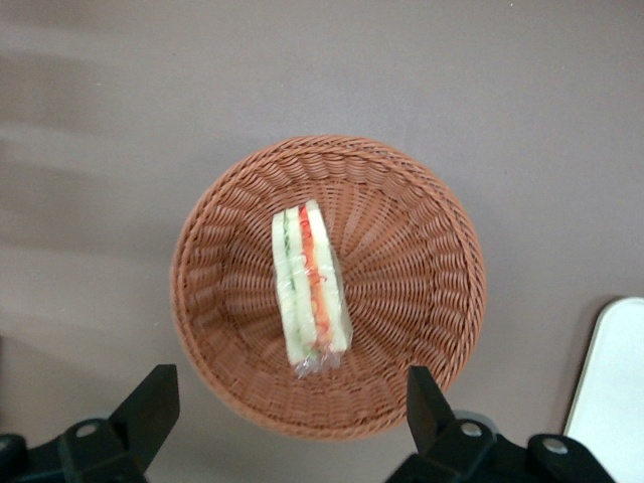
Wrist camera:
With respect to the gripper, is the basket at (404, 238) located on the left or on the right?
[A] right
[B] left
[A] right
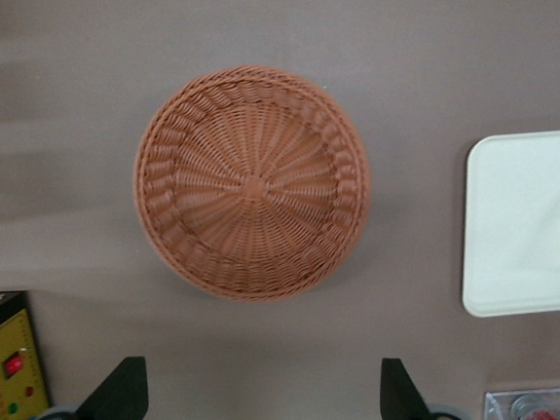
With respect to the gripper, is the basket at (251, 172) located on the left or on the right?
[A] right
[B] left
[B] left
